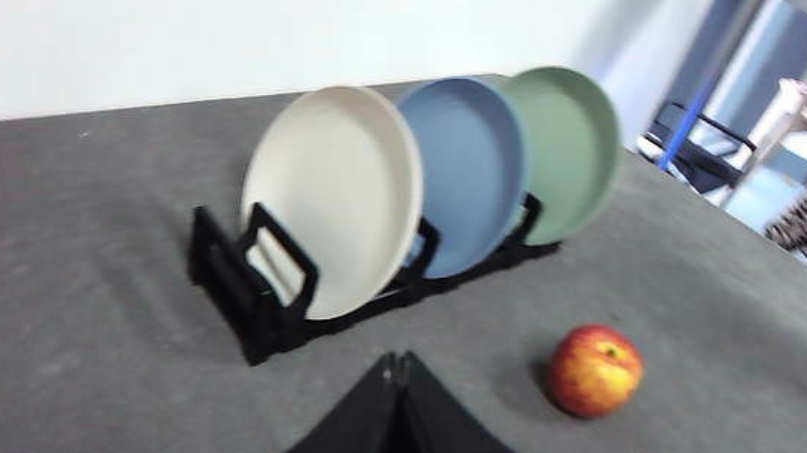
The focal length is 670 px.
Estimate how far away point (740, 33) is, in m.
1.30
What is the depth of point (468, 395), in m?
0.58
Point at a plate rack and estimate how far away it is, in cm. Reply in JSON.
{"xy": [244, 281], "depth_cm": 52.7}
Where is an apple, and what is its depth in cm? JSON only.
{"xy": [595, 372], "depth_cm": 55.4}
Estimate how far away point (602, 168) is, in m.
0.71
